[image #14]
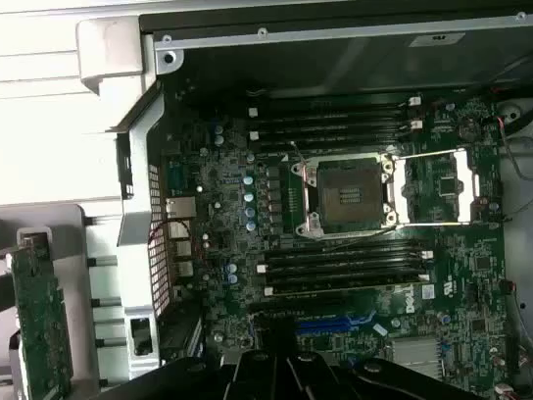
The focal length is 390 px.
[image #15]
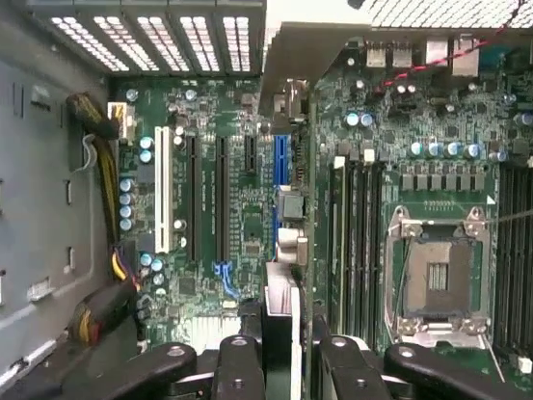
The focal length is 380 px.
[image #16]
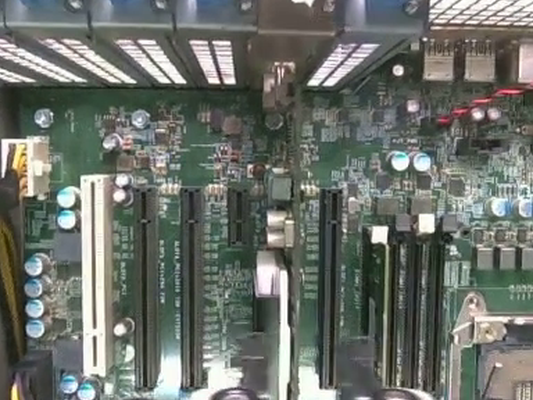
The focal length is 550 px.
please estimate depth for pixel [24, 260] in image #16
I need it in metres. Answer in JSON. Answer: {"estimate_m": 0.239}
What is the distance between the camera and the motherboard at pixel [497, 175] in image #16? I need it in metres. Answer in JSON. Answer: {"estimate_m": 0.246}
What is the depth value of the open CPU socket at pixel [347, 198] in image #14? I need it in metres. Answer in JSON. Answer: {"estimate_m": 0.353}
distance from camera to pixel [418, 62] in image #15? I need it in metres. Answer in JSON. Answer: {"estimate_m": 0.256}
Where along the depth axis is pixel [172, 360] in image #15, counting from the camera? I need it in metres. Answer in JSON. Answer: {"estimate_m": 0.097}
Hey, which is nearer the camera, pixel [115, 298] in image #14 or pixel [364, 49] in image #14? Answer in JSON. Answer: {"estimate": "pixel [364, 49] in image #14"}
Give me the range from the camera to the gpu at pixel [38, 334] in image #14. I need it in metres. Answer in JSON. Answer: {"estimate_m": 0.294}
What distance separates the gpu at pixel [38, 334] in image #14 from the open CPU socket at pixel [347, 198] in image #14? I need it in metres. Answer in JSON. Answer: {"estimate_m": 0.283}
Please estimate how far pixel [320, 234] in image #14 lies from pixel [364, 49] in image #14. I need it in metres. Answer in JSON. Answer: {"estimate_m": 0.165}
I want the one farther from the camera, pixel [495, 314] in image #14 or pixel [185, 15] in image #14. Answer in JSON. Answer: {"estimate": "pixel [495, 314] in image #14"}
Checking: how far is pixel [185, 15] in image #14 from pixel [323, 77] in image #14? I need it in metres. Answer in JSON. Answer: {"estimate_m": 0.144}
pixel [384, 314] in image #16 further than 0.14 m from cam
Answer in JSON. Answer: {"estimate": true}
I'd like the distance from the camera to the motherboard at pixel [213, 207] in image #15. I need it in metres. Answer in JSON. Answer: {"estimate_m": 0.270}
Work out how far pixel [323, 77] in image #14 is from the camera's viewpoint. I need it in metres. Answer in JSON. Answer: {"estimate_m": 0.314}
